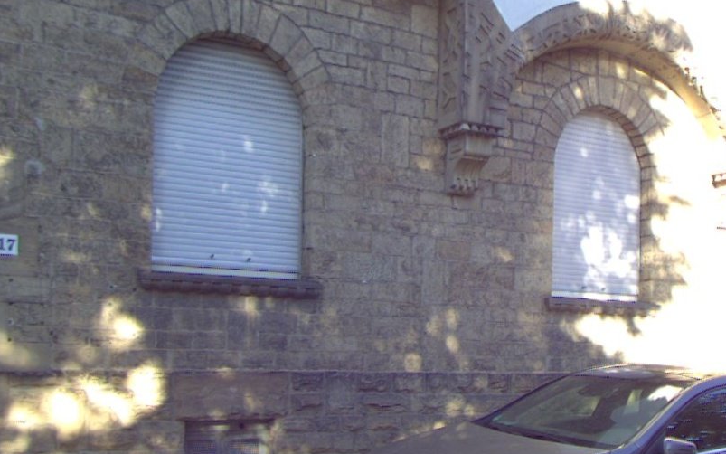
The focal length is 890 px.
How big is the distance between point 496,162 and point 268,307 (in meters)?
2.83

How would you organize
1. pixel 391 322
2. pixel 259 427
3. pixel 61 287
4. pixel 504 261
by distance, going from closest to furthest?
pixel 61 287
pixel 259 427
pixel 391 322
pixel 504 261

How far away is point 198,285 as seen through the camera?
758 centimetres

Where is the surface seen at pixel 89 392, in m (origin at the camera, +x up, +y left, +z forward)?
(-1.27, 2.15, 7.10)

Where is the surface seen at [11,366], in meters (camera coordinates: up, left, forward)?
(-1.04, 2.68, 6.93)

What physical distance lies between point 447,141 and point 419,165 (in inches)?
13.8

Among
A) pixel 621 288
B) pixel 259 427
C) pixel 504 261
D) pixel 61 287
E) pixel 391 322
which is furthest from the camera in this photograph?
pixel 621 288

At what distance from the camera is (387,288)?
8.47 metres

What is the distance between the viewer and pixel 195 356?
24.8ft

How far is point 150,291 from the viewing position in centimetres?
746

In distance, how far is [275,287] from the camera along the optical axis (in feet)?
25.8

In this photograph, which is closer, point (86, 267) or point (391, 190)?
point (86, 267)

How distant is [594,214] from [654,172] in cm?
91

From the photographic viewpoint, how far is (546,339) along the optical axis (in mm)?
9262

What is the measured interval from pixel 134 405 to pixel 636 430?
414 cm

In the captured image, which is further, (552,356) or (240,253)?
(552,356)

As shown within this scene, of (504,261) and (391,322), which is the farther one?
(504,261)

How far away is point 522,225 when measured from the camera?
30.2 feet

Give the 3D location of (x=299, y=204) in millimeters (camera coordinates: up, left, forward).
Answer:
(181, 562, 8231)

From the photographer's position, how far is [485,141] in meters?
9.16

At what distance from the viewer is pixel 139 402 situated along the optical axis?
7.26 m

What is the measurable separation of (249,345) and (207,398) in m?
0.61

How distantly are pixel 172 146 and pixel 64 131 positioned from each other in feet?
3.00
